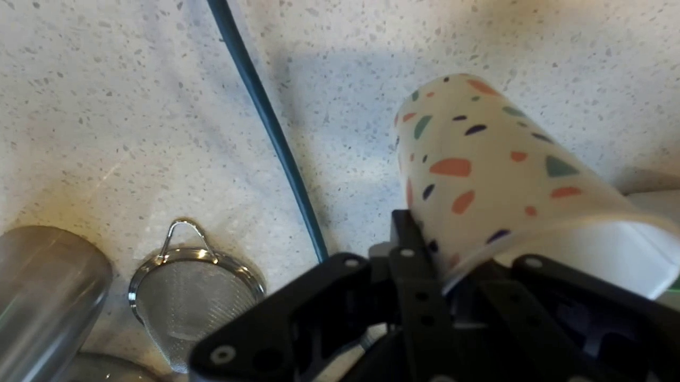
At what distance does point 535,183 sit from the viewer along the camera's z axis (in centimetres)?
12.0

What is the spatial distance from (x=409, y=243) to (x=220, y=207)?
0.166m

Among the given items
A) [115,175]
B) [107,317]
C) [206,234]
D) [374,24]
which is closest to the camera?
[374,24]

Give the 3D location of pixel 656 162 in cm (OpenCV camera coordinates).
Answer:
(21.6, -2.0, 26.7)

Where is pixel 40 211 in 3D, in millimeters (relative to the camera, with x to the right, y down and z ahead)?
(-197, 12, 255)

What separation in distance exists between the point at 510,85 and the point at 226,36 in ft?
0.532

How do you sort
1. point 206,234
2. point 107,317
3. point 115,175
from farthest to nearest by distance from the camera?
1. point 107,317
2. point 206,234
3. point 115,175

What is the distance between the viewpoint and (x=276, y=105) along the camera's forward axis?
0.743 ft

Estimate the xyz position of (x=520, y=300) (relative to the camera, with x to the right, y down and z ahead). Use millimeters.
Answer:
(44, 26, 95)

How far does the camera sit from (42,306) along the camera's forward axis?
22.7 centimetres

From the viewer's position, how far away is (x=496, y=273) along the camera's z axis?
115mm

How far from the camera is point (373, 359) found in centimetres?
8.5

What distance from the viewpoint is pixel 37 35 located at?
0.649 ft

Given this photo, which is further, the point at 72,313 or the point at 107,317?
the point at 107,317

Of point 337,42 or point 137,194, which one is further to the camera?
point 137,194

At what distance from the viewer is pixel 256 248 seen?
0.285 m

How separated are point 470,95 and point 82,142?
0.219m

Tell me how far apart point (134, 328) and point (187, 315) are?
0.191 ft

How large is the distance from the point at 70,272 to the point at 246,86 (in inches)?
6.56

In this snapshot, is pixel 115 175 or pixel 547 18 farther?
pixel 115 175

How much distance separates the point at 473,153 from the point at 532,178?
2.5 cm

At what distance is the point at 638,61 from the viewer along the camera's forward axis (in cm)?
22.8

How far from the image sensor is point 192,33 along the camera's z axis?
0.202 meters
